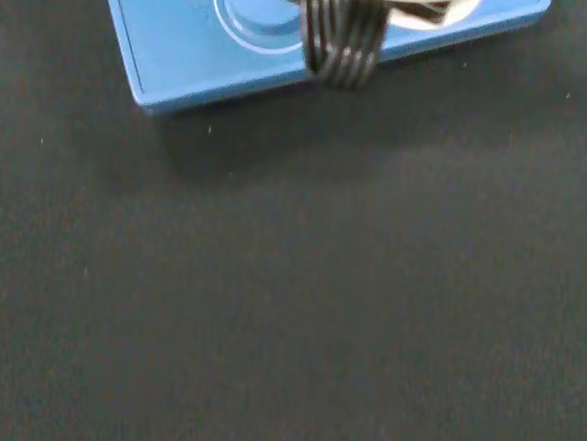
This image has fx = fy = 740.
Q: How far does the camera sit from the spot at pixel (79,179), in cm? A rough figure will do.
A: 30 centimeters
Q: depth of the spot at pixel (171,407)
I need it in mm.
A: 256 millimeters
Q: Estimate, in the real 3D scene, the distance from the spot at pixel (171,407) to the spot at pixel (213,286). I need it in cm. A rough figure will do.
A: 5 centimeters
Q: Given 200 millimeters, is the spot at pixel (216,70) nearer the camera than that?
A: no
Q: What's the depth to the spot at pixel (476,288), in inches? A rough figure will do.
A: 10 inches
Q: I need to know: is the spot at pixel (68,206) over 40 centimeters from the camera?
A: no
